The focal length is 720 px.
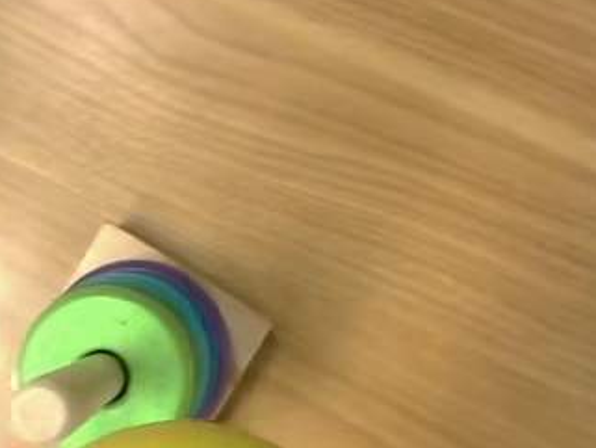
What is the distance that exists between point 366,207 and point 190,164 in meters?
0.082

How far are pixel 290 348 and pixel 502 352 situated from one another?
93 millimetres

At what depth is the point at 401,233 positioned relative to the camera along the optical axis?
335 mm

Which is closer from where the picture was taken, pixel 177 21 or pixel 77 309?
pixel 77 309

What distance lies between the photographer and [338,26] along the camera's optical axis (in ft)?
1.122

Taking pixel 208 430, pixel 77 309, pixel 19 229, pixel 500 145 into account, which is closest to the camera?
pixel 208 430

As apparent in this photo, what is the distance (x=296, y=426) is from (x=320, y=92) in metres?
0.151

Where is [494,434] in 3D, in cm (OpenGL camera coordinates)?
(8.6, -9.3, -32.9)

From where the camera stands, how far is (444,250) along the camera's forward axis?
33.6 centimetres

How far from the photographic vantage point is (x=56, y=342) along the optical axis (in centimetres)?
20.0

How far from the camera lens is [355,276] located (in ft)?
1.085

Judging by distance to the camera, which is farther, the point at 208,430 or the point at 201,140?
the point at 201,140

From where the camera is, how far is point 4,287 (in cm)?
31.5

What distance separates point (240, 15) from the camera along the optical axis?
0.338 m

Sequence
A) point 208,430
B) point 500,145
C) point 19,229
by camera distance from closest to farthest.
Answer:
1. point 208,430
2. point 19,229
3. point 500,145

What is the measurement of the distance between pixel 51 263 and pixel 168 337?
0.138m

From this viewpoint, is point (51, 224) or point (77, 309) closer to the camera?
point (77, 309)

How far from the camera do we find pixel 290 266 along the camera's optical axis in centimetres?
32.8

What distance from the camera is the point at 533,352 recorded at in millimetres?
335

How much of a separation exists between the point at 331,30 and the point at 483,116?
7.8cm

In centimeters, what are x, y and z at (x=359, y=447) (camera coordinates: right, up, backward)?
(2.7, -9.9, -32.3)

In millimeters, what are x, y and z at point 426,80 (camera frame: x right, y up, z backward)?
(56, 64, -343)

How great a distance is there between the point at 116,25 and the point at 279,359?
171 millimetres
